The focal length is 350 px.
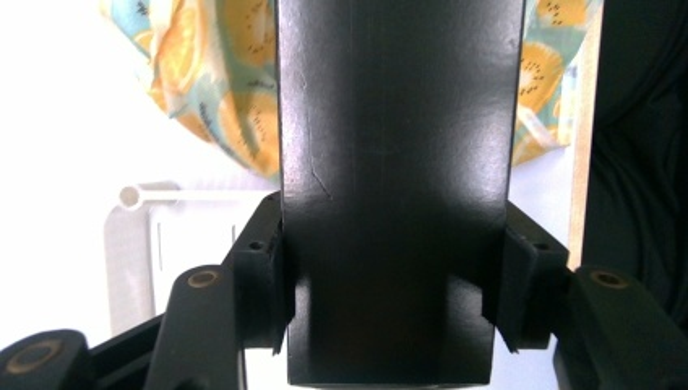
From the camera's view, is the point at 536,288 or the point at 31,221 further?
the point at 31,221

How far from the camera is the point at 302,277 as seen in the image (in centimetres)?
8.2

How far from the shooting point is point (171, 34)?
14.5 centimetres

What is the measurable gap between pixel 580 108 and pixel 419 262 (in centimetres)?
20.1

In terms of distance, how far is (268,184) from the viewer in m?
0.234

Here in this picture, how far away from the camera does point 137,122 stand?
0.788 feet

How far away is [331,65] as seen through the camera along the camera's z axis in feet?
0.242

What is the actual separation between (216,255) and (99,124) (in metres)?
0.123

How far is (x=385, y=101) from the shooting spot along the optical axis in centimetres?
7.4

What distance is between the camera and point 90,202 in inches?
9.87

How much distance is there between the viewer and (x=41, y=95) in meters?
0.245

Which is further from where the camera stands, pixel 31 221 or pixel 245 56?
pixel 31 221

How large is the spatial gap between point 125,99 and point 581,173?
1.003ft

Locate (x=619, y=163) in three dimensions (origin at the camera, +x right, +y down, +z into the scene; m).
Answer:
(0.240, -0.028, 0.305)

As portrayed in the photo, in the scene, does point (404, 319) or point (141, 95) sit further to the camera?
point (141, 95)

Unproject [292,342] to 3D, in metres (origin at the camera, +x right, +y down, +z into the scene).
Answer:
(-0.012, 0.035, 0.084)

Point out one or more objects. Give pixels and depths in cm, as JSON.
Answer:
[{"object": "box", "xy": [398, 163], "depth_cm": 7.6}]

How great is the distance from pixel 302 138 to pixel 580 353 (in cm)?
6.7
